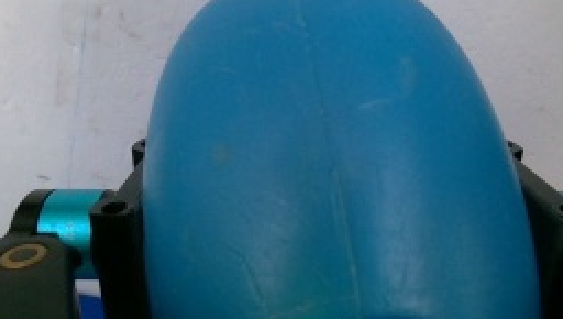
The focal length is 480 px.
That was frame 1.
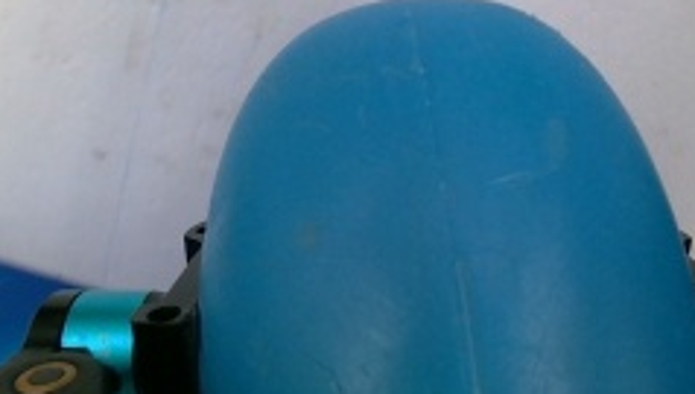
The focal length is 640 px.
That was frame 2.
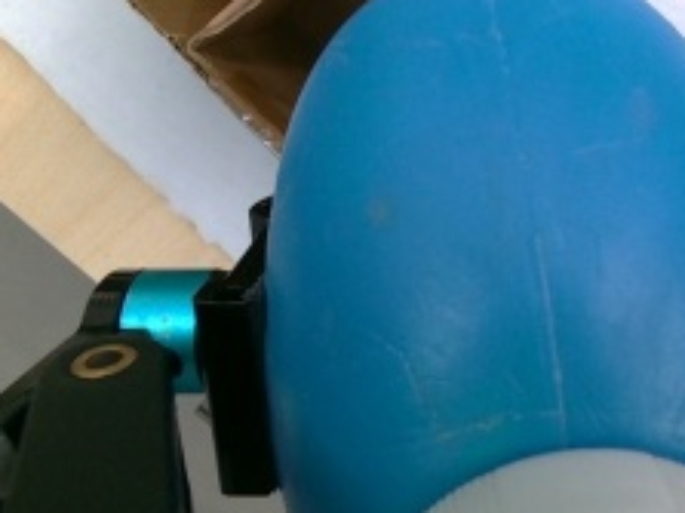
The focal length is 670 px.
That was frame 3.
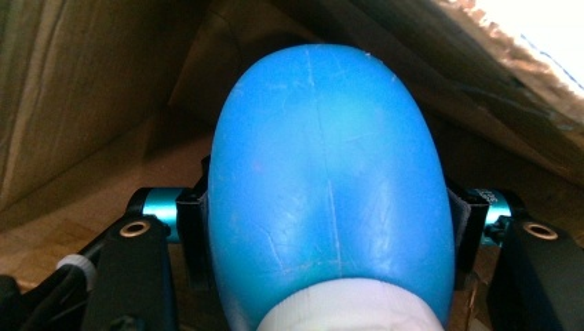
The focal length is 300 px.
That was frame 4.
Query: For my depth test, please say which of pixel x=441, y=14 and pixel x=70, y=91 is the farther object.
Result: Pixel x=70, y=91
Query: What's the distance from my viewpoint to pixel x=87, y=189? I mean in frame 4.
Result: 9.9 centimeters
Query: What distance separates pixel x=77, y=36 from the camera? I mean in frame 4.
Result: 7.2 centimeters
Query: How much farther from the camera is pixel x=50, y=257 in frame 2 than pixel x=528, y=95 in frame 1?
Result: 5.6 centimeters
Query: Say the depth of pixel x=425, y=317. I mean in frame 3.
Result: 6.7 centimeters
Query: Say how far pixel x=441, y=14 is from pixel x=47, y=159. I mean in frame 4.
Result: 10.2 centimeters
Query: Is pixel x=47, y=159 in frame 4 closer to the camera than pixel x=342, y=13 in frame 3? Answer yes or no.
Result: Yes
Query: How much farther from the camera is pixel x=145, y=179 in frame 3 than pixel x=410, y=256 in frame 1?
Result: 36.3 centimeters
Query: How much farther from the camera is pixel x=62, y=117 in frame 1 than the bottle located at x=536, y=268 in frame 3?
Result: 15.0 centimeters
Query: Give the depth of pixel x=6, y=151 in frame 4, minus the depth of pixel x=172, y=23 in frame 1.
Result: -13.8 centimeters
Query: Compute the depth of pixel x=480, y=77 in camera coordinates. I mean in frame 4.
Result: 6.6 centimeters
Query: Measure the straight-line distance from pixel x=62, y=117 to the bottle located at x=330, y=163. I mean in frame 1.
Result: 18.2 centimeters
